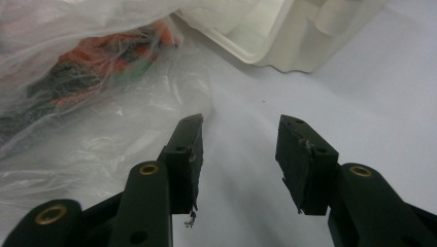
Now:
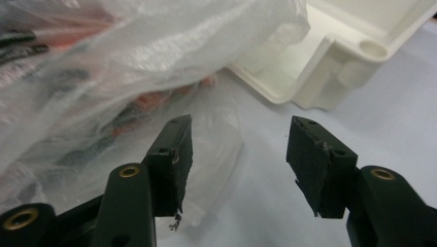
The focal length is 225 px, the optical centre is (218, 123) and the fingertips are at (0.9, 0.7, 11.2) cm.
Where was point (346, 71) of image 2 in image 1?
[325, 15]
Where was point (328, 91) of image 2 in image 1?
[307, 46]
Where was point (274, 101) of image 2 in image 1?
[247, 61]
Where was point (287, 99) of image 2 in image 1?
[260, 57]
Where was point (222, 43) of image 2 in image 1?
out of view
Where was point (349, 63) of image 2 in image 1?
[327, 3]
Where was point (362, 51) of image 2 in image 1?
out of view
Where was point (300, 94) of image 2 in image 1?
[276, 53]
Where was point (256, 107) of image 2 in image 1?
[229, 72]
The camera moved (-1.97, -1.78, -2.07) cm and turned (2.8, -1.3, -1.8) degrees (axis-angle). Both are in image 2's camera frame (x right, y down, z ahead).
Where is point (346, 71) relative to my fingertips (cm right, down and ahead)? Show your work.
In image 1: (325, 15)
Lens distortion: small
With the camera's turn undone = (325, 15) rotated by (-2.8, 1.3, 1.8) degrees = (332, 31)
Shift in y = 31 - 71 = -40 px
Pixels from centre = 31 - 123 = -92 px
Depth = (focal length * move down - pixels from centre * move ahead) / shift = (225 * (-1.78) - (-92) * (-2.07)) / (-40) = (-400.5 - 190.44) / (-40) = -590.94 / (-40) = 14.8 cm
Right of the camera = (x - centre x) * depth / focal length = (346 - 218) * 14.8 / 225 = 8.4 cm
Down from the camera = (y - centre y) * depth / focal length = (71 - 123) * 14.8 / 225 = -3.4 cm
From the fingertips = (right, down, depth) - fingertips = (8.4, -3.4, 14.8) - (0.9, 0.7, 11.2) = (7.5, -4.1, 3.6) cm
Between the fingers? no
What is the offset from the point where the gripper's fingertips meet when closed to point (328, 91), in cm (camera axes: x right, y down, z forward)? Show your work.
In image 1: (307, 46)
Lens distortion: small
With the camera's turn undone = (307, 46) rotated by (-2.8, 1.3, 1.8) degrees = (314, 60)
Shift in y = 60 - 91 = -31 px
Pixels from centre = 60 - 123 = -63 px
Depth = (focal length * move down - pixels from centre * move ahead) / shift = (225 * (-1.78) - (-63) * (-2.07)) / (-31) = (-400.5 - 130.41) / (-31) = -530.91 / (-31) = 17.1 cm
Right of the camera = (x - centre x) * depth / focal length = (328 - 218) * 17.1 / 225 = 8.4 cm
Down from the camera = (y - centre y) * depth / focal length = (91 - 123) * 17.1 / 225 = -2.4 cm
From the fingertips = (right, down, depth) - fingertips = (8.4, -2.4, 17.1) - (0.9, 0.7, 11.2) = (7.5, -3.1, 5.9) cm
Between the fingers? no
